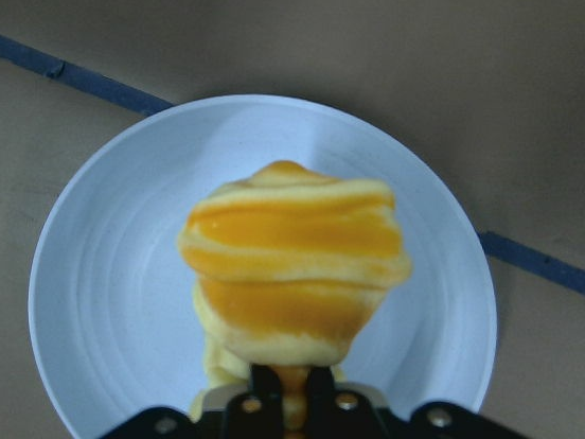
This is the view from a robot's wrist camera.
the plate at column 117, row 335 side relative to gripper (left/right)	Left
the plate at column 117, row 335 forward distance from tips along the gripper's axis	77 millimeters
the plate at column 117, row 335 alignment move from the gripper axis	76 millimeters left / 22 millimeters down
